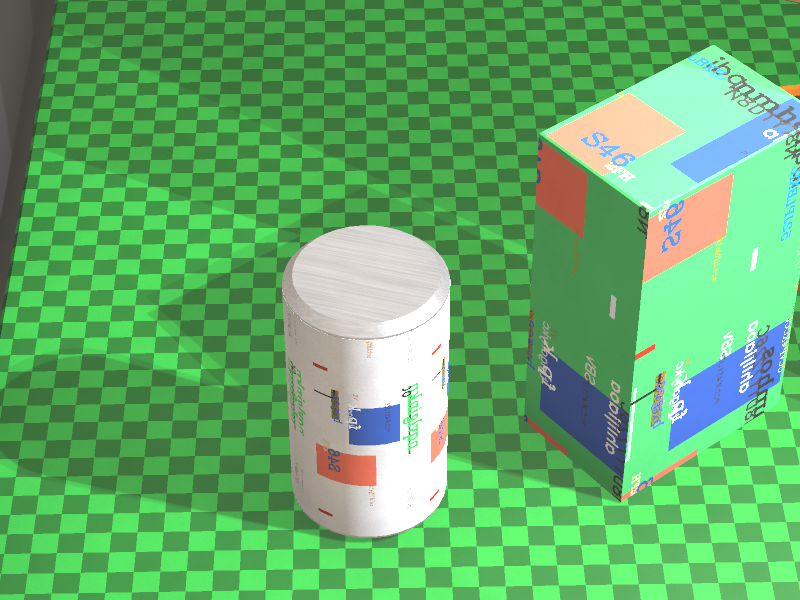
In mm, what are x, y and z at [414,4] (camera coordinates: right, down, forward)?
(8, -163, 1201)

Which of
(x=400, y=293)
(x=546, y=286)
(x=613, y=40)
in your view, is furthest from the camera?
(x=613, y=40)

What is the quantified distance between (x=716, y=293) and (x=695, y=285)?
0.018 metres

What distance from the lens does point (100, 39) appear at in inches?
46.33

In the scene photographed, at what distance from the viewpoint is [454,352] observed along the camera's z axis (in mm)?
994

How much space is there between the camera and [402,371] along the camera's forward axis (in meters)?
0.845

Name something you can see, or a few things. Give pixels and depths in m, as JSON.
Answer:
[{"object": "box", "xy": [663, 269], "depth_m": 0.845}]

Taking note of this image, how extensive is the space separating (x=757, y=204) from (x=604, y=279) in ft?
0.223

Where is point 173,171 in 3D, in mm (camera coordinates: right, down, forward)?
(-114, -65, 1092)

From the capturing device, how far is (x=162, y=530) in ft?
2.998

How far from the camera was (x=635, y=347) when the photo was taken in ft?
2.834

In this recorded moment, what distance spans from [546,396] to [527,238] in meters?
0.137

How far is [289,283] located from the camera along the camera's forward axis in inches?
33.38

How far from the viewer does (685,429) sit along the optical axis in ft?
3.038

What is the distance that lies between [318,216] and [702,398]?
237 mm

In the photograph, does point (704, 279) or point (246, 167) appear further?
point (246, 167)

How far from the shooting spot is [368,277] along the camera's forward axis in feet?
2.784

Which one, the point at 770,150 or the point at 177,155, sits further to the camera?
the point at 177,155
